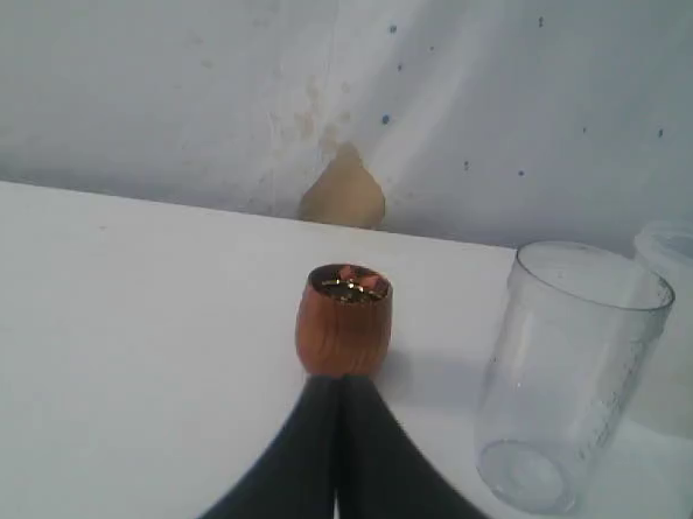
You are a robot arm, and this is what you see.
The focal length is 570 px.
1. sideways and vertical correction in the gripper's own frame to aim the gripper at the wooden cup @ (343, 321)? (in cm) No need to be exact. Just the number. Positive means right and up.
[1, -11]
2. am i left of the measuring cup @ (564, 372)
yes
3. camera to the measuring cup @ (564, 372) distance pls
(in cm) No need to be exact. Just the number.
31
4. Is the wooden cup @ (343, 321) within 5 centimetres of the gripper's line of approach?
no
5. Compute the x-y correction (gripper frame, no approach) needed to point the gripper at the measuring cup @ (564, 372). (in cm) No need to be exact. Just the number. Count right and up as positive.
[12, -9]
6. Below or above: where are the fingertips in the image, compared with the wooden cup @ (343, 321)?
below
